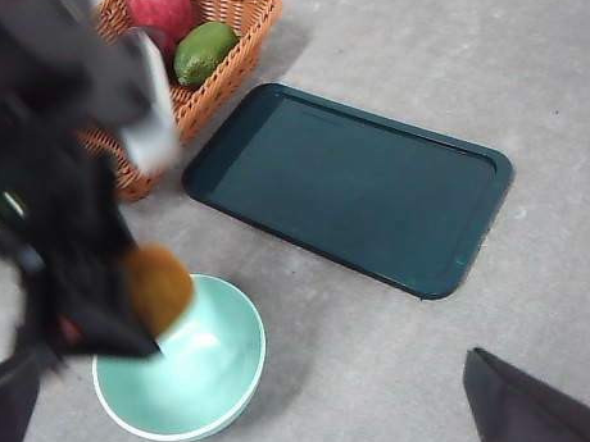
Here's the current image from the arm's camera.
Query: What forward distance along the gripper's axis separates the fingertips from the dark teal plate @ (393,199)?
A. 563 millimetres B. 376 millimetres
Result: B.
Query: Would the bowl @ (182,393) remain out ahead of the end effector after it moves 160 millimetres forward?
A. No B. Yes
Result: B.
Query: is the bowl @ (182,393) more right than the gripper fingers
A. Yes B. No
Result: B.
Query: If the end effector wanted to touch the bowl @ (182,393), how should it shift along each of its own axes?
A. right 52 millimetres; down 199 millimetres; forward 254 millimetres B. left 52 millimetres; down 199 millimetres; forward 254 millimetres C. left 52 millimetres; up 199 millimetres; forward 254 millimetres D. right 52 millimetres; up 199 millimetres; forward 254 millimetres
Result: B.
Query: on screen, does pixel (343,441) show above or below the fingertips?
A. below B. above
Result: A.
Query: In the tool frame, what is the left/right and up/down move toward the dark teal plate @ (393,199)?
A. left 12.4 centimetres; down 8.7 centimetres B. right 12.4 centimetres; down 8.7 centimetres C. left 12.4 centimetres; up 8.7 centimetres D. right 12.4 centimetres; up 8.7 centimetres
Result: B.
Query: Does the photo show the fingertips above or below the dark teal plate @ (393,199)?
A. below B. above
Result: A.
